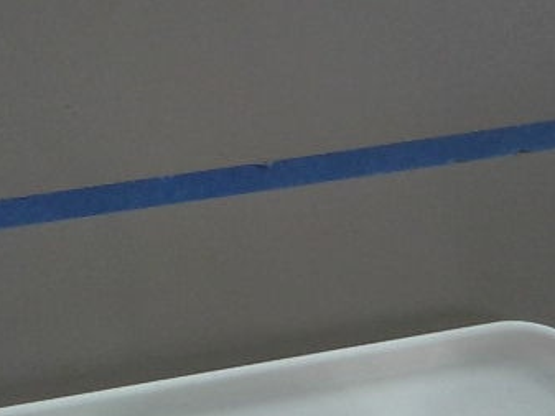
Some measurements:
Q: Depth to the spot at pixel (325, 267), please. Use a full sentence.
A: From the viewpoint of this photo, the spot at pixel (325, 267) is 24.7 centimeters away.
Q: Give the 3D distance separating the spot at pixel (300, 285) and the spot at pixel (163, 257). Use a full sentence.
A: Measured point to point, the spot at pixel (300, 285) and the spot at pixel (163, 257) are 4.5 centimeters apart.
Q: Determine the distance from the spot at pixel (119, 379) to the spot at pixel (330, 245). Use a full sentence.
A: The distance from the spot at pixel (119, 379) to the spot at pixel (330, 245) is 7.9 centimeters.
Q: Estimate how far the spot at pixel (415, 193) lies from the spot at pixel (94, 237) in the physical scene. Use a full sentence.
A: Measured in 3D, the distance from the spot at pixel (94, 237) to the spot at pixel (415, 193) is 10.6 centimeters.
Q: Range to the spot at pixel (119, 379)? Use a full sentence.
A: The spot at pixel (119, 379) is at a depth of 23.7 centimeters.
Q: Tell me the distance from the viewpoint to the spot at pixel (300, 285). Use a full sentence.
A: Seen from the camera, the spot at pixel (300, 285) lies at a depth of 24.5 centimeters.
